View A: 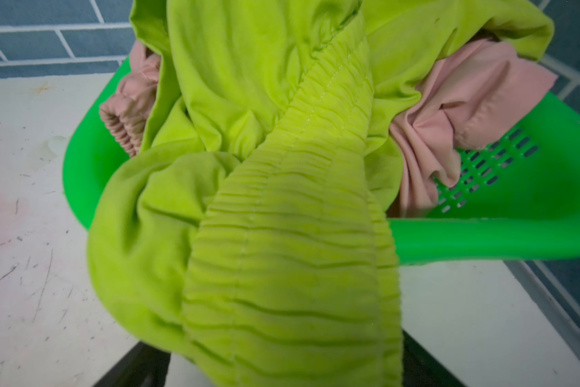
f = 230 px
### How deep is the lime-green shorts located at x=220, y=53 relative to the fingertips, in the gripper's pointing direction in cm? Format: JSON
{"answer_cm": 7.0}

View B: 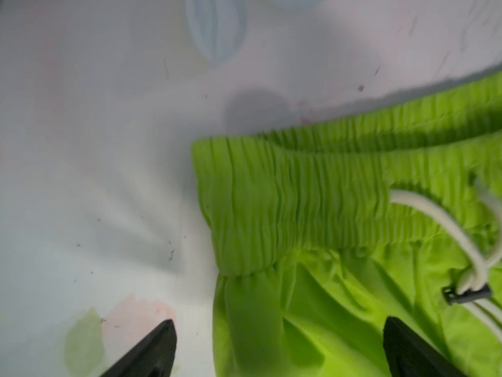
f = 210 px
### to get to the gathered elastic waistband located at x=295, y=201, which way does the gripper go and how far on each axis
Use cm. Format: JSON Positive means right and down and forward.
{"right_cm": 1.0, "down_cm": -3.5, "forward_cm": 4.5}

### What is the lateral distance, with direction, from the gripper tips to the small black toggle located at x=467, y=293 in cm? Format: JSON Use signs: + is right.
{"right_cm": 12.6}

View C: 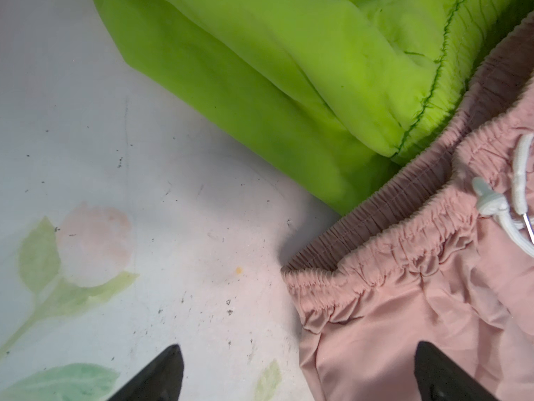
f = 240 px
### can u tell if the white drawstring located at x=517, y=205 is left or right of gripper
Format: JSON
{"answer": "right"}

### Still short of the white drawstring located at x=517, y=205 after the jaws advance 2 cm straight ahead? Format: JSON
{"answer": true}

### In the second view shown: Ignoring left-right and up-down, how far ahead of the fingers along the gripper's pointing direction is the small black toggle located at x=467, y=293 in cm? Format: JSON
{"answer_cm": 3.8}

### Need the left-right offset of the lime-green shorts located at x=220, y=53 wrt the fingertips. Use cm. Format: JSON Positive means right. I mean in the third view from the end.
{"right_cm": -2.2}

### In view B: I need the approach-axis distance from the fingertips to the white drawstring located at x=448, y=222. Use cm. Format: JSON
{"answer_cm": 4.5}

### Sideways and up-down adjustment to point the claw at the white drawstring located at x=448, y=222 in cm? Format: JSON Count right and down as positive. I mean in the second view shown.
{"right_cm": 10.2, "down_cm": -2.2}

